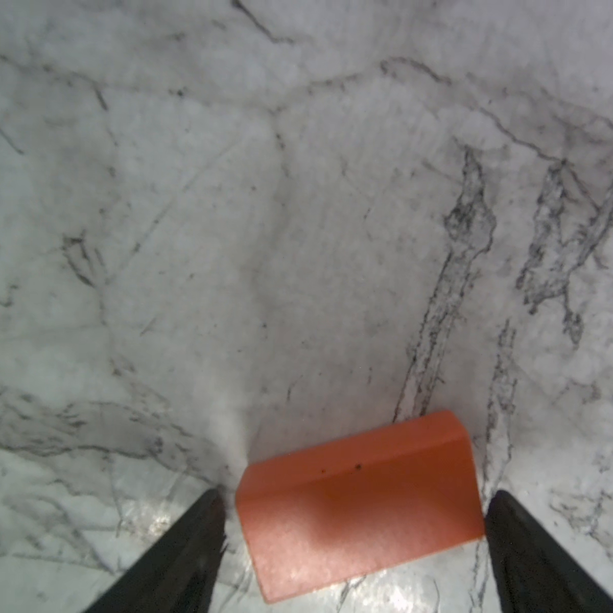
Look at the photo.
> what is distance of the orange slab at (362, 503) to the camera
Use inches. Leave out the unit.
3.4
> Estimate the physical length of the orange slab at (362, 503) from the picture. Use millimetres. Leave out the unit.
60
